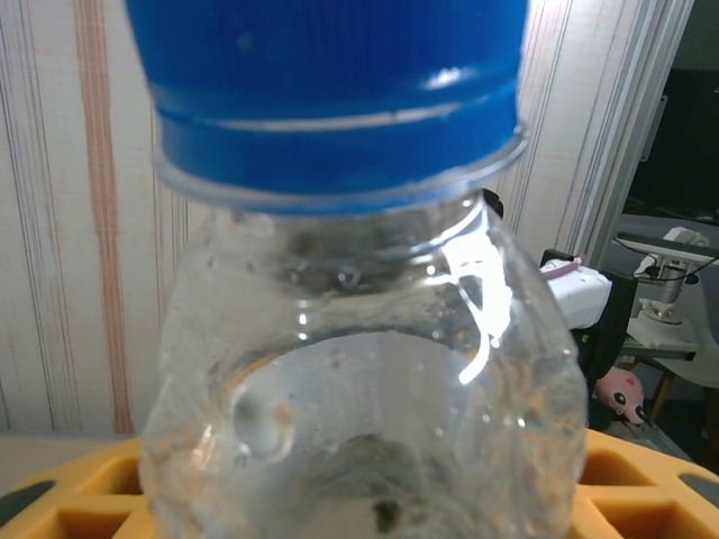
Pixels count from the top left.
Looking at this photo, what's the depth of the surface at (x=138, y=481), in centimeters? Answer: 7 cm
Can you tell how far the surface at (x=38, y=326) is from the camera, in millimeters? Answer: 705 mm
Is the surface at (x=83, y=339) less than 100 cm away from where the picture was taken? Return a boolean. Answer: true
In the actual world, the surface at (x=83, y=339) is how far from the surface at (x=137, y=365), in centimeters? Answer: 10 cm
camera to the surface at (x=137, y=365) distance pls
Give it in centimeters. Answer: 75 cm
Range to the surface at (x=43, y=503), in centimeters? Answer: 6 cm
